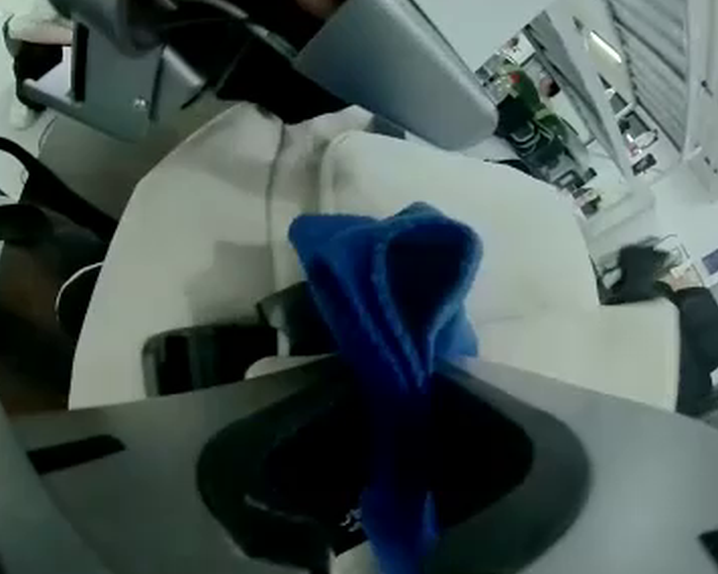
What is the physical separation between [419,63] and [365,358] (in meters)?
0.081

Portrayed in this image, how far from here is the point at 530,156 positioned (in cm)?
113.4

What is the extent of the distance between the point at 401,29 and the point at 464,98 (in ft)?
0.100

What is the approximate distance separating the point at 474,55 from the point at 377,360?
0.593m

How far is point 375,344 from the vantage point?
0.088 m

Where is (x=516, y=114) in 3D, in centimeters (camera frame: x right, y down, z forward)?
(61.3, -65.2, 94.9)

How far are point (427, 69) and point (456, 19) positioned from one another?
1.615 ft

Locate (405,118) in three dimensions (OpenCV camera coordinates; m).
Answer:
(0.012, -0.046, 0.074)

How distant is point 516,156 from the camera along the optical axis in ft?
3.694

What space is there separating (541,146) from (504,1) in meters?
0.951

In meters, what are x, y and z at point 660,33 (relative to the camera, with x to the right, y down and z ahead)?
(1.168, -0.907, 0.553)

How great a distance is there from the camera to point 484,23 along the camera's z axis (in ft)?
1.182

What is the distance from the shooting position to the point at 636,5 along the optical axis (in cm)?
54.9

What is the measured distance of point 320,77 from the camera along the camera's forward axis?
0.062 metres

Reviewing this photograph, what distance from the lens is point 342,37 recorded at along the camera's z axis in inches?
2.05

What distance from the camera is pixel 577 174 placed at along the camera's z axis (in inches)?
52.36

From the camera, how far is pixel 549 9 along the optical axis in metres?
0.377
